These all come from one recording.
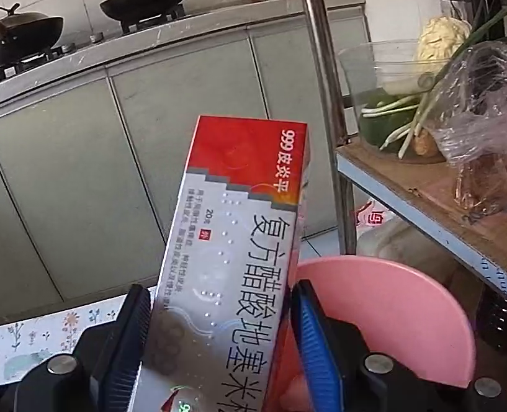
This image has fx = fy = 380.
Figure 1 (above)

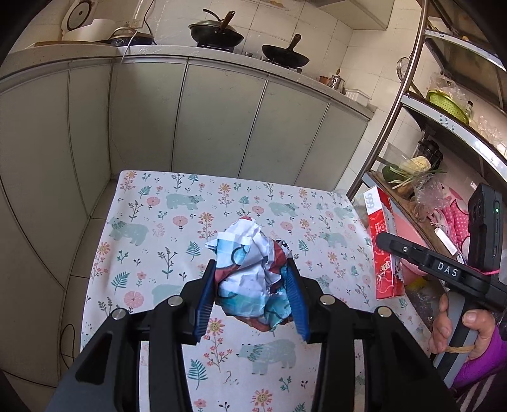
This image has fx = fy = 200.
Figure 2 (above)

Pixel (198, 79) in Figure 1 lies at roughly 98.5 centimeters from the camera.
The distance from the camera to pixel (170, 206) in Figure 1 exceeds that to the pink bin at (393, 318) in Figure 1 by 75.3 centimeters.
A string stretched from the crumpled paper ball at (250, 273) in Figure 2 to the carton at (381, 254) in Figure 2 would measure 16.6 centimeters.
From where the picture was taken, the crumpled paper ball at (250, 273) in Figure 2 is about 9.8 centimeters away.
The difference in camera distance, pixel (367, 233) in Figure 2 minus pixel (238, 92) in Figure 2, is -42.8 centimeters.
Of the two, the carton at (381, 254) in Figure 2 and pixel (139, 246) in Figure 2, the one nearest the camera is the carton at (381, 254) in Figure 2.
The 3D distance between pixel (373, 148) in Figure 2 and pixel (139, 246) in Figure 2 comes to 84.4 centimeters.
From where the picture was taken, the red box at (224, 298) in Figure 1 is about 11.6 centimeters away.
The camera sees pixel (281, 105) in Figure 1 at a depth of 107.7 centimeters.
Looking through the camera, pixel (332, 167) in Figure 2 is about 127.1 centimeters away.
